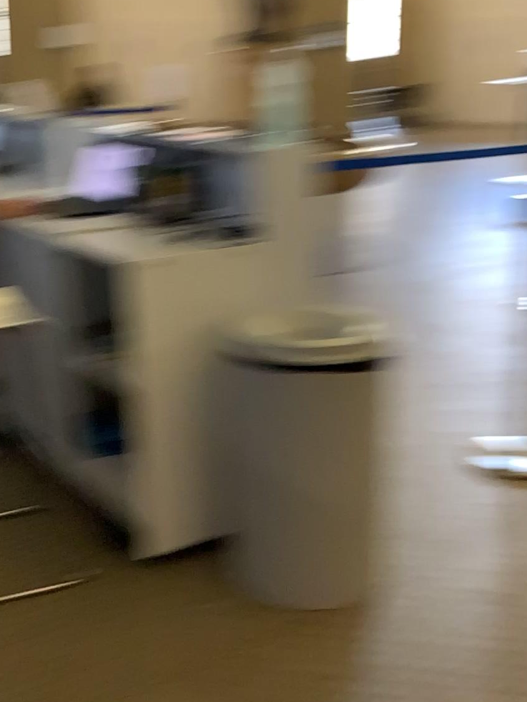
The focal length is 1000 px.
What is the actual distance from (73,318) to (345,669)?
1467 mm

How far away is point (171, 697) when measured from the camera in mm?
2357

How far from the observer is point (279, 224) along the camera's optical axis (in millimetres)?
3015

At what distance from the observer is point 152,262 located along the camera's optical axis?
2.79 metres

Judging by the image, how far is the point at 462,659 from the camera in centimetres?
253

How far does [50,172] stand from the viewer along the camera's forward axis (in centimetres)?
424

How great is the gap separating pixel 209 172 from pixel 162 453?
1.17m

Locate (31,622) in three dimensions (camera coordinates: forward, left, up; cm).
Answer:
(263, 60, -70)

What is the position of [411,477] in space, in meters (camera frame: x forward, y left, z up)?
(3.54, -0.51, -0.43)

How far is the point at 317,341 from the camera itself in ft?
8.73

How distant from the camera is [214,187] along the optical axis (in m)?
3.49

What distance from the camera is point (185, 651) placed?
99.8 inches

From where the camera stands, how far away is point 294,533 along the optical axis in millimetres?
2680

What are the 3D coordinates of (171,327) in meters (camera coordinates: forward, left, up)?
(2.78, 0.25, 0.07)

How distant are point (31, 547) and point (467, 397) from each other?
2005 millimetres
